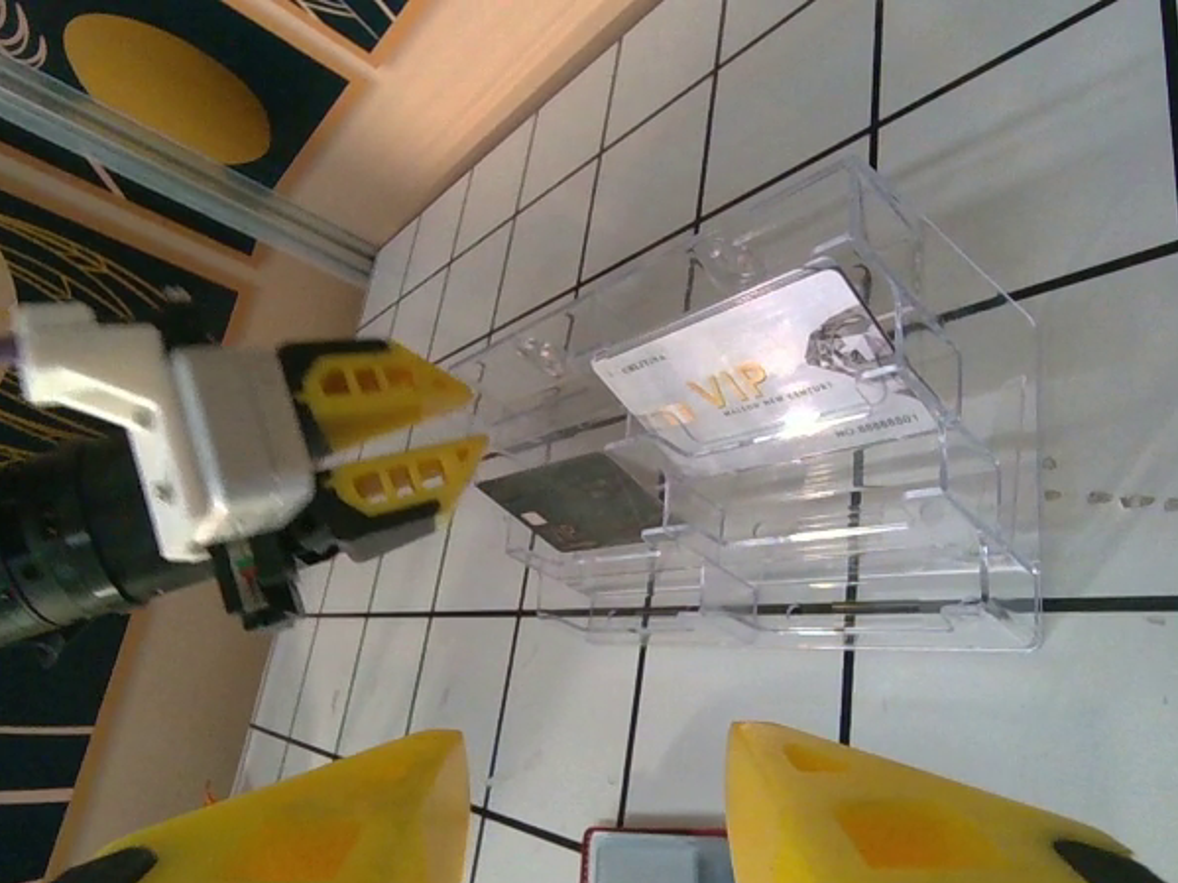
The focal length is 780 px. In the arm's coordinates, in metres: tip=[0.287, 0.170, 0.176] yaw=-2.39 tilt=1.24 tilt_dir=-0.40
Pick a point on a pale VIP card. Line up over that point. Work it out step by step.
Pale VIP card: at (775, 368)
Going straight down, the gripper lands at: (1130, 867)
Offset right in the image ≈ -0.017 m
Offset up in the image ≈ 0.121 m
Image right, in the arm's axes = (cos(yaw), sin(yaw)) = (cos(-2.39), sin(-2.39)) = (-0.731, -0.683)
Image up, in the arm's axes = (-sin(yaw), cos(yaw)) = (0.683, -0.731)
Move = offset right × image right + offset up × image up = -0.017 × (-0.731, -0.683) + 0.121 × (0.683, -0.731) = (0.095, -0.077) m
Target = tip + move = (0.287, 0.170) + (0.095, -0.077) = (0.382, 0.093) m
Length of the move = √(0.095² + (-0.077)²) = 0.122 m
Lined up before moving (within 0.02 m)? 0.122 ≥ 0.02, so no
